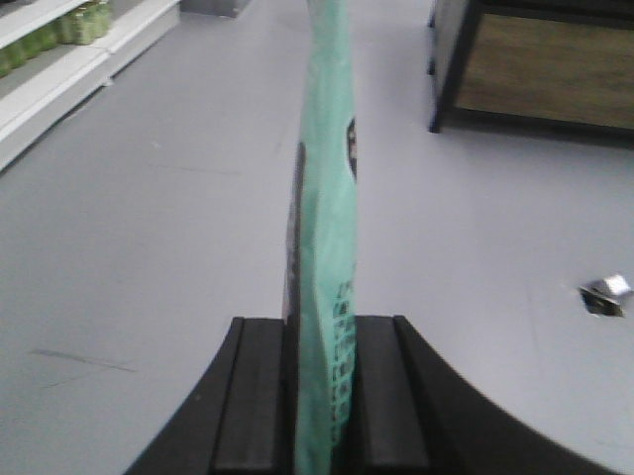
Tell which is farther away: the surface at x=489, y=405 or the surface at x=415, y=58. Reply in plain English.
=> It would be the surface at x=415, y=58.
Tell which is farther away: the surface at x=64, y=341 or the surface at x=72, y=228. Reply in plain English.
=> It would be the surface at x=72, y=228.
Tell which is farther away: the surface at x=443, y=211 or the surface at x=335, y=15. Reply in plain English.
=> It would be the surface at x=443, y=211.
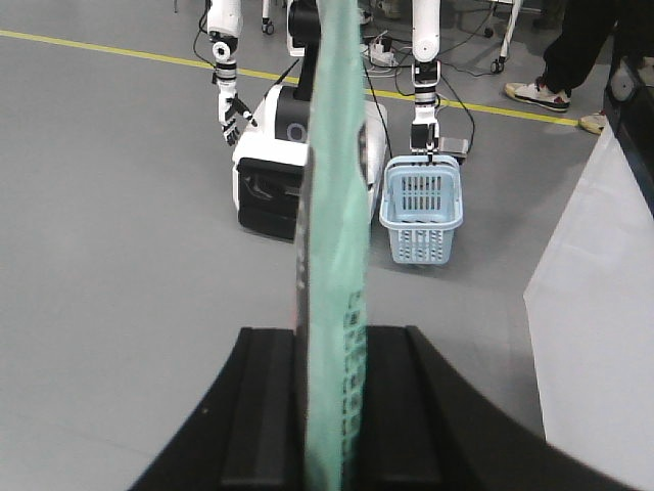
Tell which is farther away: the surface at x=382, y=59 or the surface at x=457, y=281. Reply in plain English.
=> It would be the surface at x=382, y=59.
Tell which is farther away: the surface at x=400, y=136 or the surface at x=86, y=171. Reply in plain English.
=> It would be the surface at x=400, y=136.
Tell which is farther away: the surface at x=194, y=192 or the surface at x=316, y=229. Reply in plain English.
=> It would be the surface at x=194, y=192.
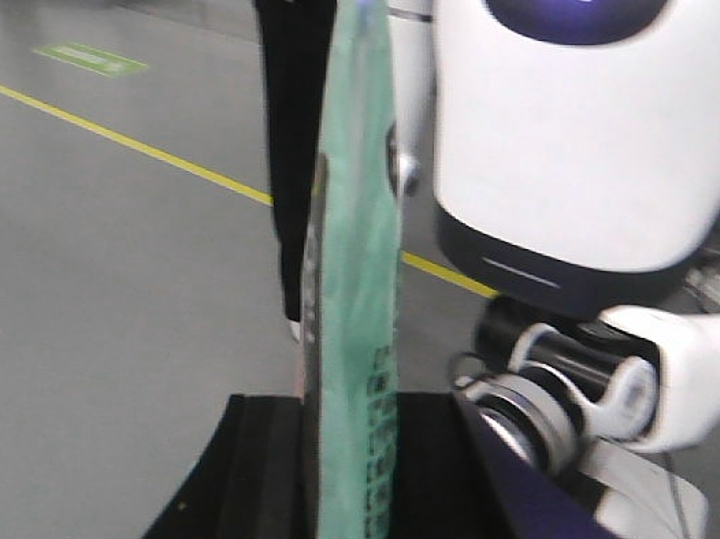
Tell which is farther away: the surface at x=92, y=178 or the surface at x=420, y=33. Reply in plain English.
=> It would be the surface at x=92, y=178.
Tell which is farther away: the surface at x=247, y=216 or the surface at x=200, y=502. Reply in plain English.
=> It would be the surface at x=247, y=216.
Tell which is farther away: the surface at x=170, y=417 or the surface at x=388, y=339. Reply in plain English.
=> It would be the surface at x=170, y=417.
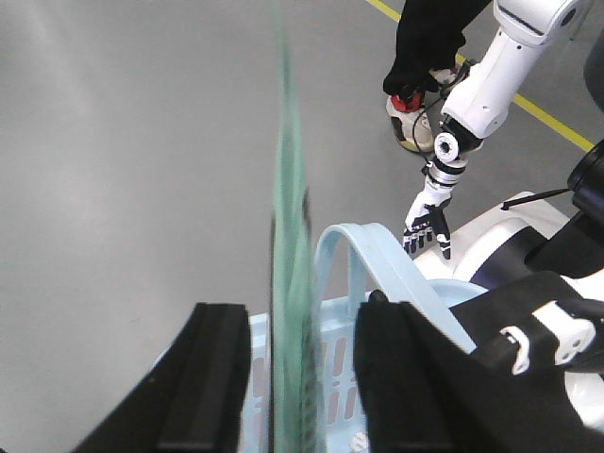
Tell which is farther away: the surface at x=147, y=171 or the surface at x=59, y=362. Reply in plain English.
=> It would be the surface at x=147, y=171.
Tell which is farther away: the surface at x=70, y=119 or the surface at x=169, y=261. Reply in plain English.
=> It would be the surface at x=70, y=119.
Tell which is farther away: the surface at x=213, y=18 or the surface at x=169, y=313. Reply in plain English.
=> It would be the surface at x=213, y=18.
